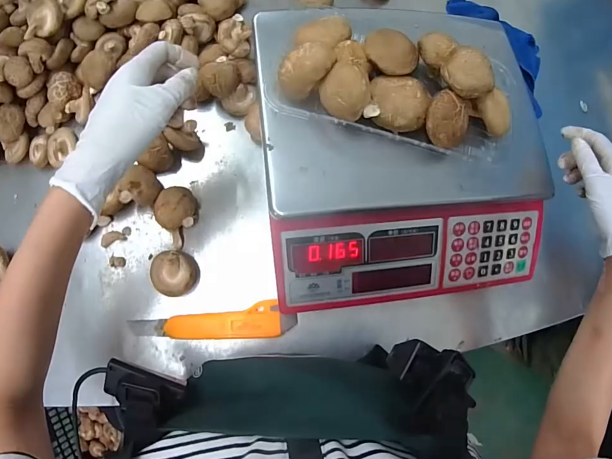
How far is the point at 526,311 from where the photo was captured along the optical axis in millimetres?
437

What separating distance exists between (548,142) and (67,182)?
1.828 ft

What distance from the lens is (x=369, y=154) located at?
1.102 feet

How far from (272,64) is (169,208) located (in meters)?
0.184

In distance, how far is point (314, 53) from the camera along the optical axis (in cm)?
29.6

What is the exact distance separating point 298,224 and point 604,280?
0.296m

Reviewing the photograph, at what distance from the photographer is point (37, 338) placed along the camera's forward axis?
0.770 feet

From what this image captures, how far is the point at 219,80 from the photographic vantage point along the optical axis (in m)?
0.401

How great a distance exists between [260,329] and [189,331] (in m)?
0.076

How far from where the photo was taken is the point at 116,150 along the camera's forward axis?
0.238 metres

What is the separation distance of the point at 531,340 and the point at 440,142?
94.5 cm

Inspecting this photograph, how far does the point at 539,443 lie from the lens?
11.89 inches

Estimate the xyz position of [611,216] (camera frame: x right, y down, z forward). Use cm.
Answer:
(26.6, -1.5, 26.2)

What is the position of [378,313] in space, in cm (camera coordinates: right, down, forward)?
(8.2, 9.4, 42.9)

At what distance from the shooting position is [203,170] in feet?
1.436

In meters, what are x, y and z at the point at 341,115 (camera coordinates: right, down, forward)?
(0.030, -0.095, 0.312)

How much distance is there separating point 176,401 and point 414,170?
0.281 meters

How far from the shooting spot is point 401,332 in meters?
0.423
